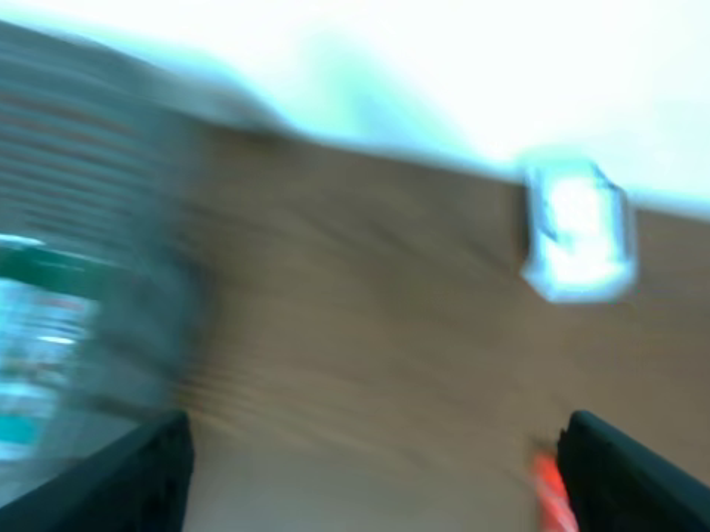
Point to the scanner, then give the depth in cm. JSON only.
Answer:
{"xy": [576, 229], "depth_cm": 48.6}

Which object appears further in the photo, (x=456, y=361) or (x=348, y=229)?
(x=348, y=229)

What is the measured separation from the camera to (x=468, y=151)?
0.572m

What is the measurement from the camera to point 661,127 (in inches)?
19.20

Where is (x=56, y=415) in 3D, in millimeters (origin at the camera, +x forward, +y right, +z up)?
(416, -255, -128)

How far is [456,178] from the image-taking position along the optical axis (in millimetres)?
583

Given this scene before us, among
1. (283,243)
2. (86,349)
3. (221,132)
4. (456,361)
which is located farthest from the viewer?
(221,132)

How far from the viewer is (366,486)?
17.59 inches

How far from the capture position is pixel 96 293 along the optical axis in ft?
1.501

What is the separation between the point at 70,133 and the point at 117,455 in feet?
1.768

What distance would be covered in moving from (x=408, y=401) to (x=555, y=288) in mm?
207

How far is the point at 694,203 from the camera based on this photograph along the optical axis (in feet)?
1.936

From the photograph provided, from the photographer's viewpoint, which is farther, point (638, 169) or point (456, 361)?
point (638, 169)

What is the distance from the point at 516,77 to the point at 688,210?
1.045 ft

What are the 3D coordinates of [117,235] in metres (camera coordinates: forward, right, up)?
(0.486, -0.236, 0.030)

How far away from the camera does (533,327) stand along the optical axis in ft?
1.697

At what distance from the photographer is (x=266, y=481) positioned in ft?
1.454

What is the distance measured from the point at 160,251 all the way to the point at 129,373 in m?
0.131
